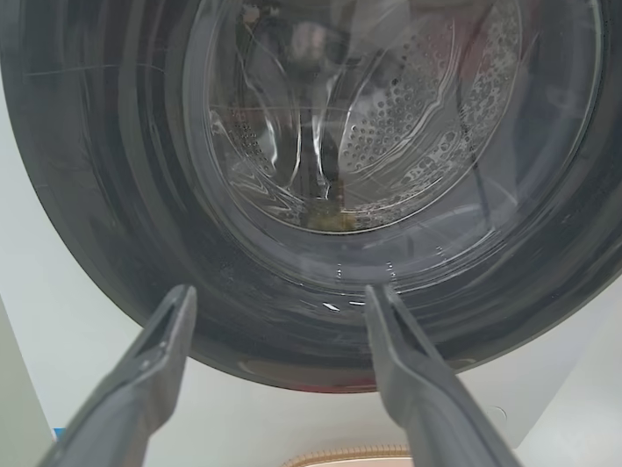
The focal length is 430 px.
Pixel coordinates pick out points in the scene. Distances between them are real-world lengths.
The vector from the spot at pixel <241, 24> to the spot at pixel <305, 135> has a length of 9.8 cm.
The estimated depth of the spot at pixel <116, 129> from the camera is 27.2 cm.
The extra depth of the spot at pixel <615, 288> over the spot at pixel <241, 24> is 15.8 cm.
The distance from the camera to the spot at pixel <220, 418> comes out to 45.4 cm.
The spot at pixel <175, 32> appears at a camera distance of 26.1 cm.
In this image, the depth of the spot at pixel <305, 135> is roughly 35.9 cm.
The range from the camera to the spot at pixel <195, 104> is 29.5 cm.
